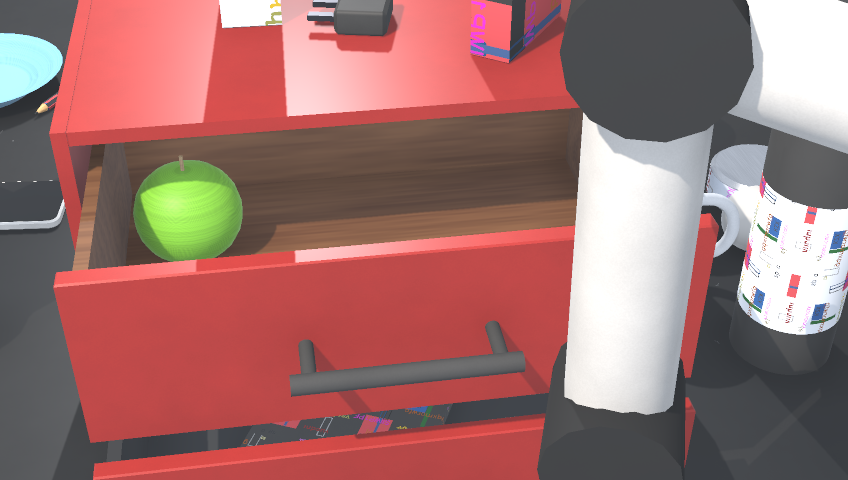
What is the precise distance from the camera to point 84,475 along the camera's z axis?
76.4 cm

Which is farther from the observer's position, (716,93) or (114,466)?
(114,466)

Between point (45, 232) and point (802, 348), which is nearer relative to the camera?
point (802, 348)

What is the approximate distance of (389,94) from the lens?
68.2 centimetres

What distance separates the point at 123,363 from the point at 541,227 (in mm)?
312

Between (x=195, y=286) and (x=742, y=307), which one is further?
(x=742, y=307)

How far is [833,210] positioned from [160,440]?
48.4 cm

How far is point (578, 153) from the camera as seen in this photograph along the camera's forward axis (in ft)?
2.66

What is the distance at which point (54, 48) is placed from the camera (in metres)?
1.24

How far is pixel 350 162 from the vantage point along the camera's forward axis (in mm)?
819

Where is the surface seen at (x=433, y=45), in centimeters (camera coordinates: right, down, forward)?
(0.6, -12.7, 73.7)

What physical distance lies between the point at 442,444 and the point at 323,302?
0.382 ft

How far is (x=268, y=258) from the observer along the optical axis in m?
0.56

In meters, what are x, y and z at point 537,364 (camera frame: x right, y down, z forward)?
(0.063, 0.069, 0.627)

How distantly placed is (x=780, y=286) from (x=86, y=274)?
49.1cm

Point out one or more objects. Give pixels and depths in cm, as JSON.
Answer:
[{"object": "charger", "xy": [355, 16], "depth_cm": 73.9}]

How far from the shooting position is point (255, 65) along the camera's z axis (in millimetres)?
713

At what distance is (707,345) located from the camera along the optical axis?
875mm
